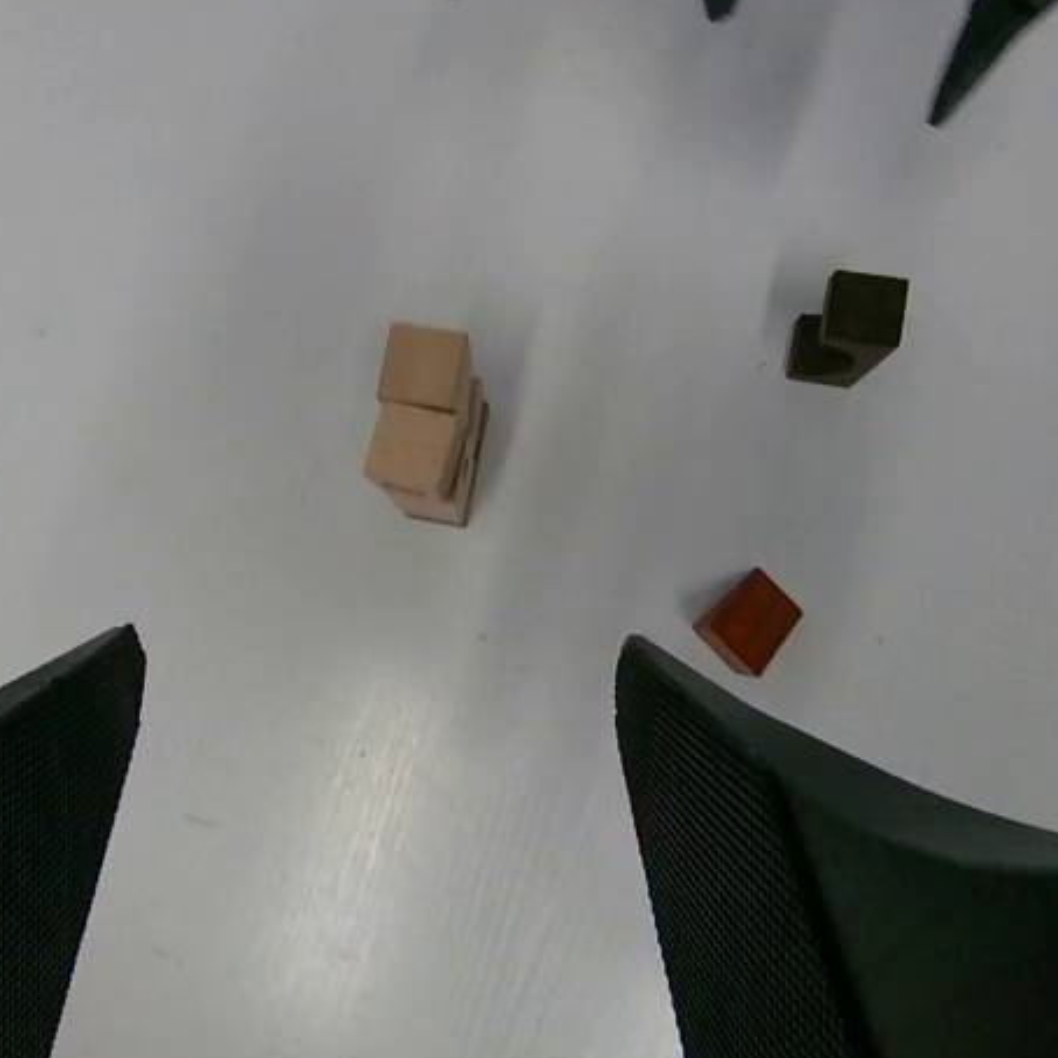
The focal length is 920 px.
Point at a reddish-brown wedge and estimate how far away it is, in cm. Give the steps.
Pixel: (749, 621)
Edges: (722, 594), (776, 648)
Span in pixels = sqrt((776 - 722)^2 + (648 - 594)^2) = 76 px
Real span: about 3.2 cm
Depth = focal length * real span / span in pixels = 920 * 3.2 / 76 = 38.7 cm
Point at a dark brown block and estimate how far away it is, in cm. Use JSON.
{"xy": [851, 329], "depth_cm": 37.0}
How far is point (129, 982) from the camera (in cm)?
43.3
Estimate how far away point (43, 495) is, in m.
0.468
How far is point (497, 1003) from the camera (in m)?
0.411
